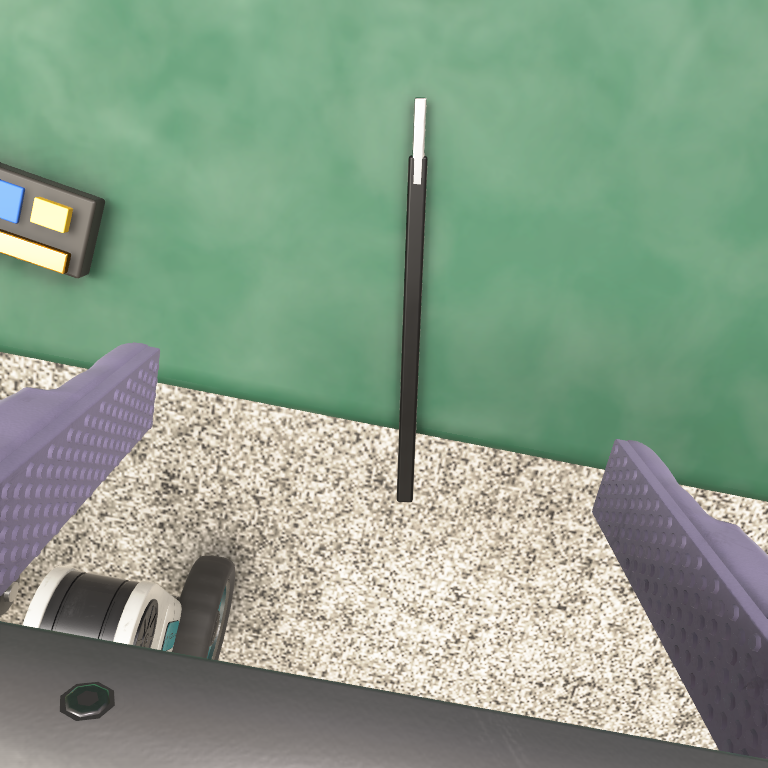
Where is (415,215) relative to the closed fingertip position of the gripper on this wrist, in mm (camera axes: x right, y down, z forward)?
(14, -85, 102)

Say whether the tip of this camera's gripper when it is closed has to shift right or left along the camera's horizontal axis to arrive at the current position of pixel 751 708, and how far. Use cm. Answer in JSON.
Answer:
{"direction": "right", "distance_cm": 6.2}

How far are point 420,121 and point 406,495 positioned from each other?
0.17m

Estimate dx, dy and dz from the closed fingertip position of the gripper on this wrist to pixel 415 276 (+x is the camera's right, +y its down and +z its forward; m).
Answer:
(0.014, -0.060, 0.110)

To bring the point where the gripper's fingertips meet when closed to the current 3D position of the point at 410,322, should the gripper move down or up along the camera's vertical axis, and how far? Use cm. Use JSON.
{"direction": "up", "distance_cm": 4.1}

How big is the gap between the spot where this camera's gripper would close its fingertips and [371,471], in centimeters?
94.0

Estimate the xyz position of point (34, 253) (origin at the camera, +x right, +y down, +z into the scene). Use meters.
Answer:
(-0.147, -0.055, 0.306)

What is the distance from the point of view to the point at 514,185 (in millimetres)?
310

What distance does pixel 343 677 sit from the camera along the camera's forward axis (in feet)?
4.13

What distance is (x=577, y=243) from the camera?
12.49 inches

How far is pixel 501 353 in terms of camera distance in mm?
333

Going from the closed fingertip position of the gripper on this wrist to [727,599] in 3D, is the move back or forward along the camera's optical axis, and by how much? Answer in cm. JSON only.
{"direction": "back", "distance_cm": 7.3}

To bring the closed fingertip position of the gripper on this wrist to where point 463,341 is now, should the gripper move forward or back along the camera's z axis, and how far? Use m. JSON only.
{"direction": "forward", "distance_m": 0.124}

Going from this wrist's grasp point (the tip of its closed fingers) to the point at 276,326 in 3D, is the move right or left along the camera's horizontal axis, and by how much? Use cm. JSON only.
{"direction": "left", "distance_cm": 4.8}

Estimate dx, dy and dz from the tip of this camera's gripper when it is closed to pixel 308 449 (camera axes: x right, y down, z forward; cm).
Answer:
(-11.6, 8.8, 92.2)

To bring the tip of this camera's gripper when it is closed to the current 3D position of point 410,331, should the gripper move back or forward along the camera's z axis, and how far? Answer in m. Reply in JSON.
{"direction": "forward", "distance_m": 0.118}

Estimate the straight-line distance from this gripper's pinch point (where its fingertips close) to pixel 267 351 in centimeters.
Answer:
14.1

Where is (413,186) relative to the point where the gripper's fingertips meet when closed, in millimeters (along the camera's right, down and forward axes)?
(13, -97, 99)
